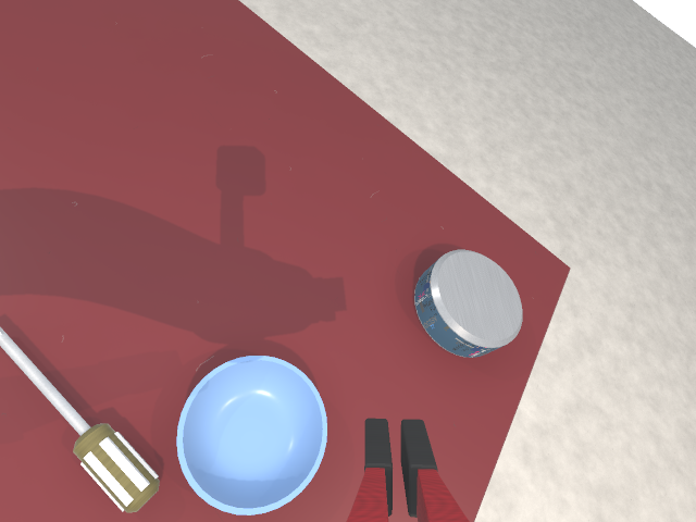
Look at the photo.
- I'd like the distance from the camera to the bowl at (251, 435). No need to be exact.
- About 10 inches.
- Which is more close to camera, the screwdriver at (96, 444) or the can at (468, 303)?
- The screwdriver.
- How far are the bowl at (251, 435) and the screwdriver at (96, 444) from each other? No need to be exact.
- About 3 inches.
